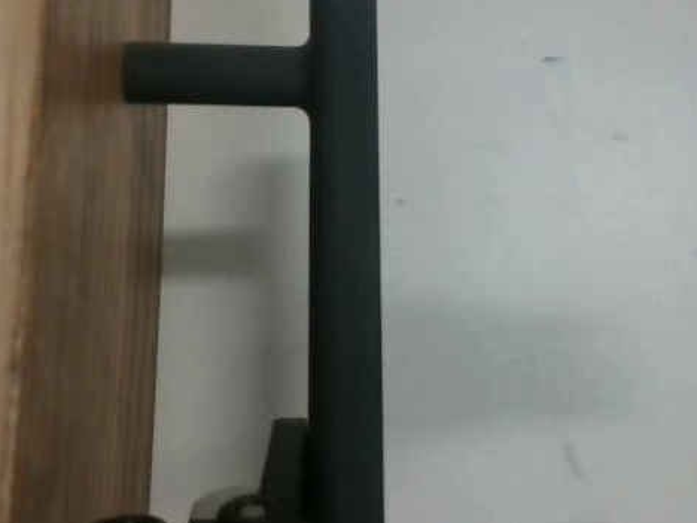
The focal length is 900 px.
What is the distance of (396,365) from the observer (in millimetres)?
251

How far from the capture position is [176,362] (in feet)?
0.824

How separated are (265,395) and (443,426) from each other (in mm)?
50

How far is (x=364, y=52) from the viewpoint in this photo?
0.175 m

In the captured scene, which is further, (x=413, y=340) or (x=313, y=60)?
(x=413, y=340)

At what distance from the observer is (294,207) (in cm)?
26.3

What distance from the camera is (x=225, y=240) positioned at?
0.854 ft

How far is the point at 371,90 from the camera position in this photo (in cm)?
17.4

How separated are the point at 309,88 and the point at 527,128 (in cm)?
10.9

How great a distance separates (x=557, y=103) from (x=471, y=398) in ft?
0.305

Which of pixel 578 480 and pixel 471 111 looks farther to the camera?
pixel 471 111

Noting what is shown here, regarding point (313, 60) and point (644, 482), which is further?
point (644, 482)

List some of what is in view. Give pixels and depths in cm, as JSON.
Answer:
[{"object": "handle", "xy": [343, 224], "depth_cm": 16.4}]

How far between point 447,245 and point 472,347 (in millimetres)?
31

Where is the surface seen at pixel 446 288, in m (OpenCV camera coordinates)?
(0.028, 0.008, 0.257)

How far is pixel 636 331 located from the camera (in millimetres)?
253

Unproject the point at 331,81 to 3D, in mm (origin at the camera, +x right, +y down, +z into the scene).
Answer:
(-3, -34, 173)

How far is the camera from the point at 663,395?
24.8 cm
